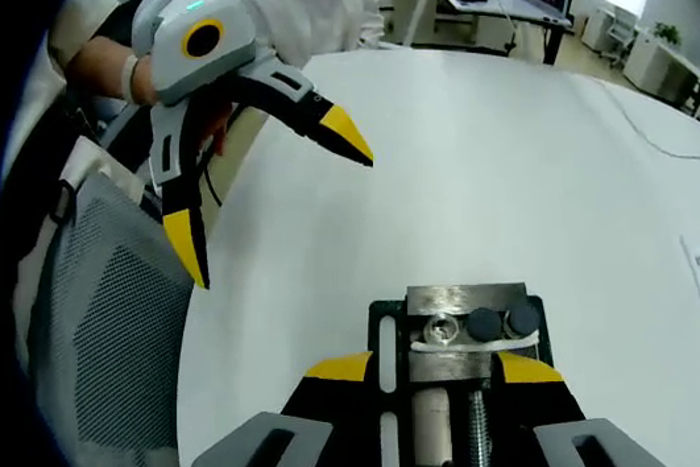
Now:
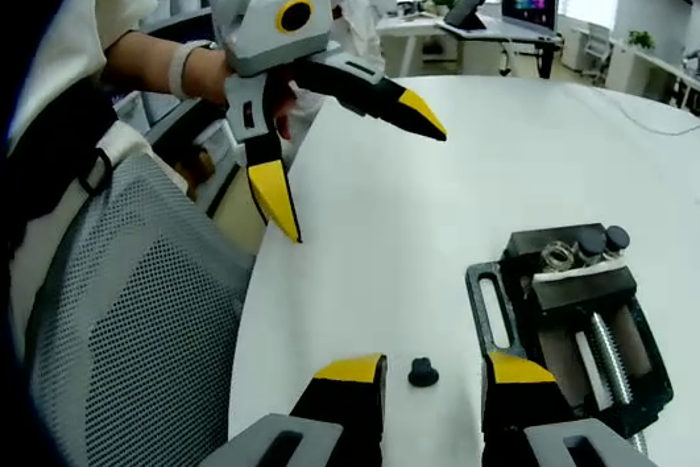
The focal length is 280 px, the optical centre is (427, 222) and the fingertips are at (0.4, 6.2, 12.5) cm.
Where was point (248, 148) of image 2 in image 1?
[164, 192]
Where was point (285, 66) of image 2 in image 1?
[208, 86]
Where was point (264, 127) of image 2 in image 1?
[177, 169]
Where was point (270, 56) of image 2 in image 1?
[186, 83]
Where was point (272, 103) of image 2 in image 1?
[198, 127]
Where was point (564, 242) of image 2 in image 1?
[462, 310]
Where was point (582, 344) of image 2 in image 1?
[454, 415]
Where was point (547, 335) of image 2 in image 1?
[420, 399]
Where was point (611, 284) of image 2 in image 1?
[495, 368]
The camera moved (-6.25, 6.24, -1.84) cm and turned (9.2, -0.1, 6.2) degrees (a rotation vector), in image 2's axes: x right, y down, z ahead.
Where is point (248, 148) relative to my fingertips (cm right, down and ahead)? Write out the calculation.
Same point in image 1: (164, 192)
Lens distortion: too large to triangulate
Estimated depth ≈ 13.5 cm
Right of the camera ≈ -10.4 cm
Down from the camera ≈ -4.3 cm
Offset = (right, down, depth) − fingertips = (-10.4, -4.3, 13.5) − (0.4, 6.2, 12.5) = (-10.8, -10.5, 1.0) cm
Between the fingers? no
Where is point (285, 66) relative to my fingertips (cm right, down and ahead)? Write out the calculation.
Same point in image 1: (208, 86)
Lens distortion: noticeable, but triangulation still works here
With the camera's turn undone = (208, 86) rotated by (-9.2, 0.1, -6.2) degrees = (210, 160)
Shift in y = 160 − 66 = 94 px
Pixels from centre = 160 − 222 = -62 px
Depth = (focal length × move down − pixels from centre × move ahead) / shift = (280 × 6.24 − (-62) × (-1.84)) / 94 = (1747.2 − 114.08) / 94 = 1633.12 / 94 = 17.4 cm
Right of the camera ≈ -11.1 cm
Down from the camera ≈ -12.2 cm
Offset = (right, down, depth) − fingertips = (-11.1, -12.2, 17.4) − (0.4, 6.2, 12.5) = (-11.5, -18.4, 4.9) cm
Between the fingers? no
